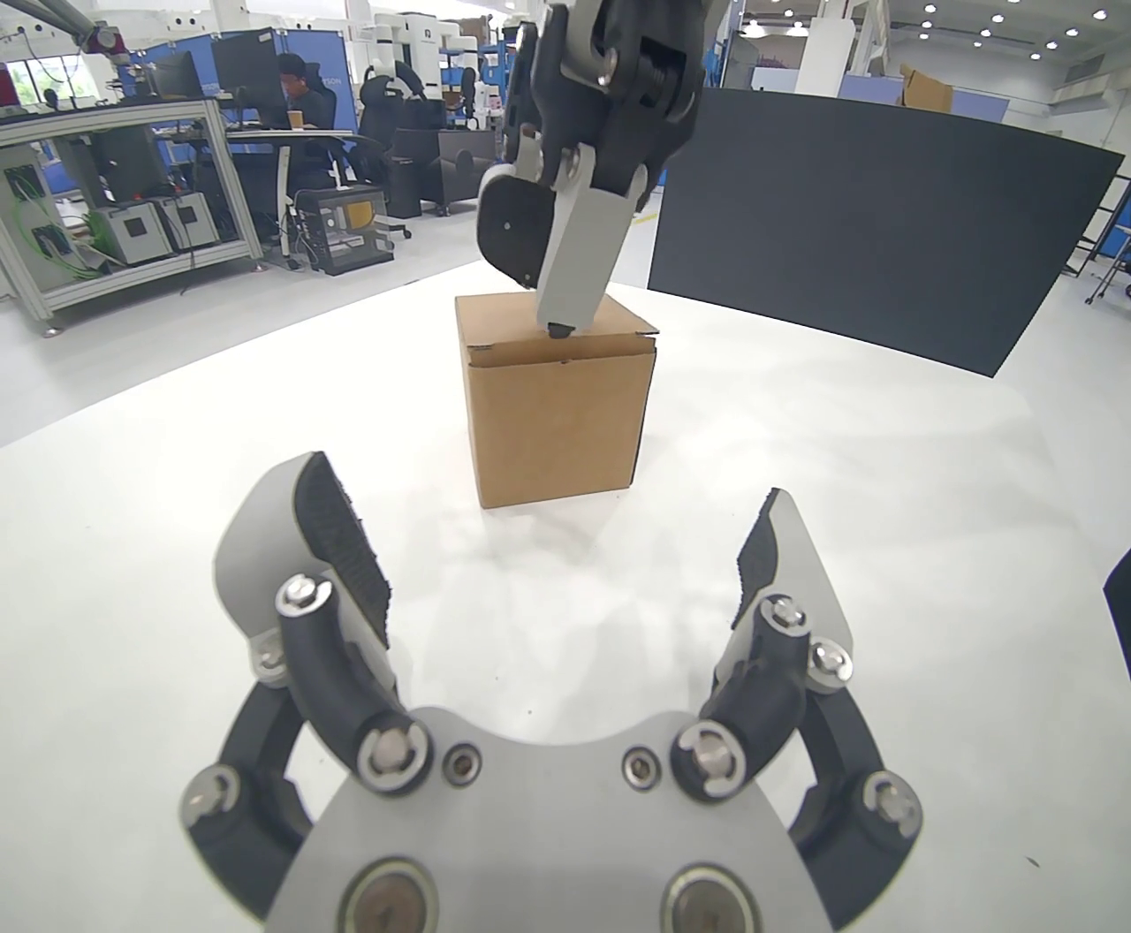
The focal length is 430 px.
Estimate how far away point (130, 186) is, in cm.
238.9
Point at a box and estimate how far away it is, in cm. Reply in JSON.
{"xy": [924, 92], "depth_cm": 76.4}
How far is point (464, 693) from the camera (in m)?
0.151
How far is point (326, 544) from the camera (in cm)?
8.9
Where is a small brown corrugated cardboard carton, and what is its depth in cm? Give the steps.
Location: (555, 413)
Edge pixels: (467, 403), (649, 383)
Apparent size = sqrt((649 - 467)**2 + (403 - 383)**2) = 183 px
Actual size ~ 8.2 cm
Depth = focal length * actual size / apparent size = 430 * 8.2 / 183 = 19.3 cm
